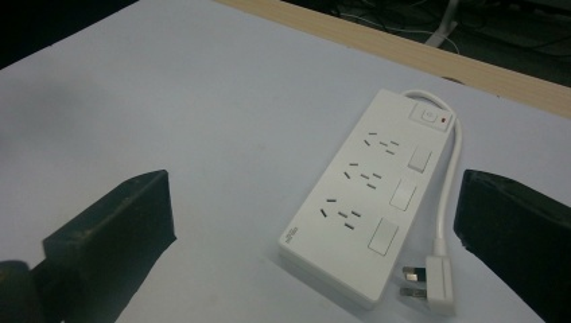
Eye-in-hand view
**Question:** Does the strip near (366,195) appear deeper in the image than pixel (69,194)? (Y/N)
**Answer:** N

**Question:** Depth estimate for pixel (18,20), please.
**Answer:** 19.6 inches, roughly.

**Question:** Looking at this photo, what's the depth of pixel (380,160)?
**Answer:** It's about 10.7 inches away.

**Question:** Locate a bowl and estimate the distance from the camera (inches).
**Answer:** I can't see the bowl here.

